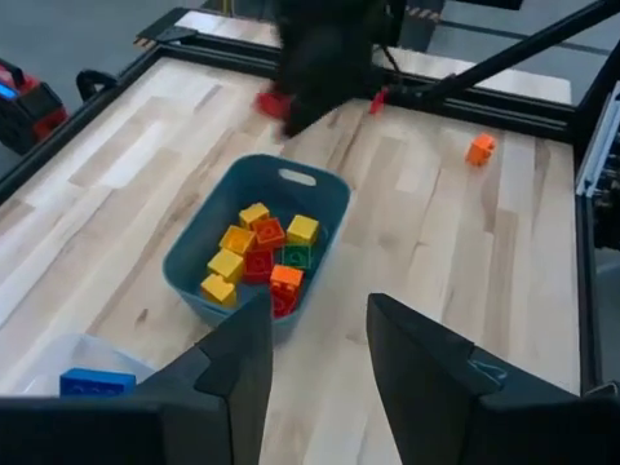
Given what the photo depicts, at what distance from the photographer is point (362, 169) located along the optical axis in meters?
0.608

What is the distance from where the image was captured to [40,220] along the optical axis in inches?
20.89

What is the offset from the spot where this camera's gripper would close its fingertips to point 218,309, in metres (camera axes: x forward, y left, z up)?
(0.289, 0.092, -0.054)

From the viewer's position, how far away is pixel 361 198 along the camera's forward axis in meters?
0.573

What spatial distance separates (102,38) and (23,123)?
4.249ft

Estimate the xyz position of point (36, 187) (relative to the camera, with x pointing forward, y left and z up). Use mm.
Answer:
(565, 386, 63)

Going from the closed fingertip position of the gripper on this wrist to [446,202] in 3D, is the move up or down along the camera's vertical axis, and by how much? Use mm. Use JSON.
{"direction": "up", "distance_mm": 61}

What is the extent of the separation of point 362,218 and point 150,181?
0.300 meters

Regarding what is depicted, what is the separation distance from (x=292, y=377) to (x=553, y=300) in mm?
307

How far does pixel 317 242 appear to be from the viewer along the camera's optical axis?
0.511 meters

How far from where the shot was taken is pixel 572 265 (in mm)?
516

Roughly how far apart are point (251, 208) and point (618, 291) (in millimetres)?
1484

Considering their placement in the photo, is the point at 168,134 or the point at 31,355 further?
the point at 168,134

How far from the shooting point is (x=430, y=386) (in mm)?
70

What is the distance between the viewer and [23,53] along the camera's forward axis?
2384 millimetres

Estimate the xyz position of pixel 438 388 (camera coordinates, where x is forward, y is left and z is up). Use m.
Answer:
(0.068, -0.020, -0.025)

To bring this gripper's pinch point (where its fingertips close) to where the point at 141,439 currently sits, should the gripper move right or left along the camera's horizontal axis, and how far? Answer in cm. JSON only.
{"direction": "left", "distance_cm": 1.7}

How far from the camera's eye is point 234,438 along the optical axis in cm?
6.2

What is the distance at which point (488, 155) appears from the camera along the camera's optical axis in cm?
61.2

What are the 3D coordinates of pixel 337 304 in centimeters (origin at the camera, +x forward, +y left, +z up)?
(47.2, -3.0, -8.0)

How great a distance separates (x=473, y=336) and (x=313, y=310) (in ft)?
0.565

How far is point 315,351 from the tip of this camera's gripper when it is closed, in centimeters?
34.2

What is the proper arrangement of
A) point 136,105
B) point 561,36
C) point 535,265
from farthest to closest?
point 136,105 > point 561,36 > point 535,265

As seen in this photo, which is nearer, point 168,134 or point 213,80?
point 168,134

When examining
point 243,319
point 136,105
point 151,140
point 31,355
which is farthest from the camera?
point 136,105

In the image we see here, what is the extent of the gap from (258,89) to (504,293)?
0.502 meters

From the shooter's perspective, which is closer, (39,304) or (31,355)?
(31,355)
